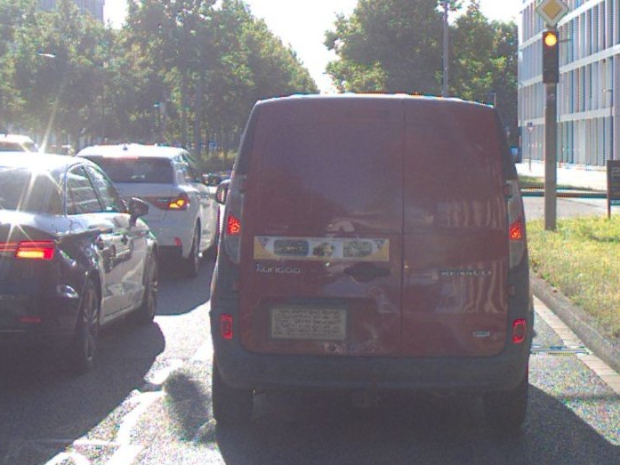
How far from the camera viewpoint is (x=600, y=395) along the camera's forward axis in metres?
9.14

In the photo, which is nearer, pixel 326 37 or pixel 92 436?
pixel 92 436

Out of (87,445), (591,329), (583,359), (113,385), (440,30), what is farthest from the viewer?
(440,30)

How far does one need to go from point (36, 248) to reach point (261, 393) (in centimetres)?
185

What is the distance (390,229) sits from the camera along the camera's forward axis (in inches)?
293

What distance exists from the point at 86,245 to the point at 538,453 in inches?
144

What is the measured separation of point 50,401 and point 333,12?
62.0m

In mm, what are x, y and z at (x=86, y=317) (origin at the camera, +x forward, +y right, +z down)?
(9469, -1440, 522)

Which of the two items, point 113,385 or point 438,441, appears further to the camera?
point 113,385

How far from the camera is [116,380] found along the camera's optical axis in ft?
31.3

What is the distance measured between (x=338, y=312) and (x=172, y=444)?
1069 millimetres

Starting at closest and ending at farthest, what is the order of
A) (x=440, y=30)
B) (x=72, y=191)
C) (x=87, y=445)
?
(x=87, y=445), (x=72, y=191), (x=440, y=30)

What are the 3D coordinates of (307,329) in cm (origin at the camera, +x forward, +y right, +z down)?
(757, -1, 48)

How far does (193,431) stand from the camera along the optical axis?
777 centimetres

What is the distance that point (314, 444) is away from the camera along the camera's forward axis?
292 inches

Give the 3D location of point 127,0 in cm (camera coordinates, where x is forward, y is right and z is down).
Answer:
(7010, -885, -1078)

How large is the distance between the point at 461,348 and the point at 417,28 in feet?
193

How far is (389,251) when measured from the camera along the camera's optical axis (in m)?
7.43

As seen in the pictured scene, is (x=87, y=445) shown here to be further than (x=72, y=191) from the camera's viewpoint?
No

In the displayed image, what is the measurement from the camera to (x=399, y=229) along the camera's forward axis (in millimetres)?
7442

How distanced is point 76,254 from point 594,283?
22.4ft

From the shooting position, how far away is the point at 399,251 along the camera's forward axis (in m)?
7.49

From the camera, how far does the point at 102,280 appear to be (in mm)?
10134
